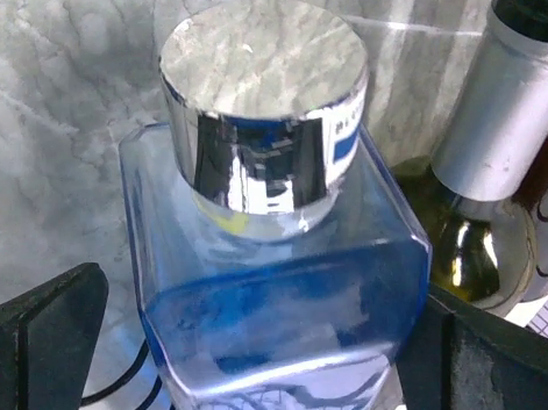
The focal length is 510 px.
<question>How do the blue bottle at (284, 332) and the spot at (533, 136) compare, which is closer to the camera?</question>
<answer>The blue bottle at (284, 332)</answer>
<question>How do the spot at (300, 139) and the spot at (390, 271) compare, which is closer to the camera?</question>
<answer>The spot at (300, 139)</answer>
<question>How do the spot at (152, 143) and the spot at (222, 37) compare, which is closer to the camera?</question>
<answer>The spot at (222, 37)</answer>
<question>Length of the straight line joining the blue bottle at (284, 332) and the spot at (390, 271) (millimetres)?</question>
<answer>About 24 mm</answer>
